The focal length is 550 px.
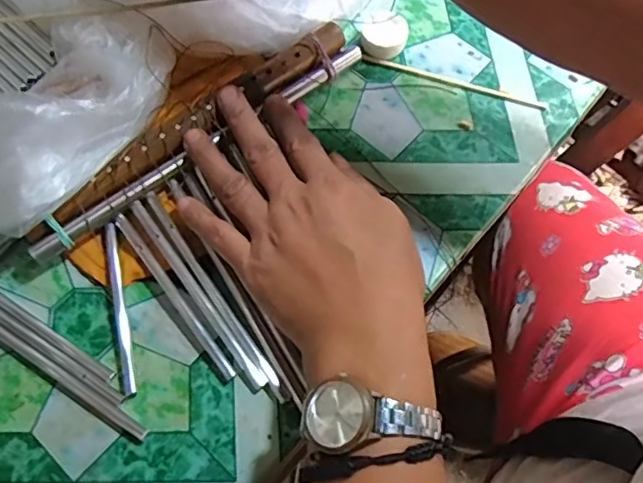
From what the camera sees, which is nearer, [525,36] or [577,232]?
[525,36]

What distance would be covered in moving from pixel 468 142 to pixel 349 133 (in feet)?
0.251

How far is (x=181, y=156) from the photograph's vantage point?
0.322 m

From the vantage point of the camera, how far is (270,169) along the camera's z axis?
0.986 feet

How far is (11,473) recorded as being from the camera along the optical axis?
10.69 inches

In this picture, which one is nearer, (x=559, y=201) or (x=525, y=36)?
(x=525, y=36)

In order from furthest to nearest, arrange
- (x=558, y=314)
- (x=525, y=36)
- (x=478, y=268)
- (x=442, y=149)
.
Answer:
1. (x=478, y=268)
2. (x=558, y=314)
3. (x=442, y=149)
4. (x=525, y=36)

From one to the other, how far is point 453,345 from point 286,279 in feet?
2.184

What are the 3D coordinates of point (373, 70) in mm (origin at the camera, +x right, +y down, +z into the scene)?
(35, -115, 370)

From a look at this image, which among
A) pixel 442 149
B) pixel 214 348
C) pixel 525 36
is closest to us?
pixel 525 36

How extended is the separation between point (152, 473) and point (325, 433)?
101 millimetres

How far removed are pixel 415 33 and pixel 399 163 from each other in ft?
0.345

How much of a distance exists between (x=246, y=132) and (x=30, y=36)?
160mm

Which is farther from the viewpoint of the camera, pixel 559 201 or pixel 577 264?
pixel 559 201

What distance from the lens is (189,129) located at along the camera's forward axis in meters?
0.323

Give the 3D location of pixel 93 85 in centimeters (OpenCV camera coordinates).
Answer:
(-13.0, -8.9, 31.4)

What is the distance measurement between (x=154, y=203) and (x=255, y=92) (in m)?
0.092

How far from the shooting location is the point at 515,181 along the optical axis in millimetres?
339

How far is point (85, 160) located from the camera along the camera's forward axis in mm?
301

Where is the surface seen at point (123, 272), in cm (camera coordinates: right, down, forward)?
(-11.2, 1.8, 30.8)

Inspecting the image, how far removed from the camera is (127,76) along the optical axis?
311mm

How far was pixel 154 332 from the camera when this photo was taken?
30.2 cm

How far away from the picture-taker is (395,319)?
25.4 cm
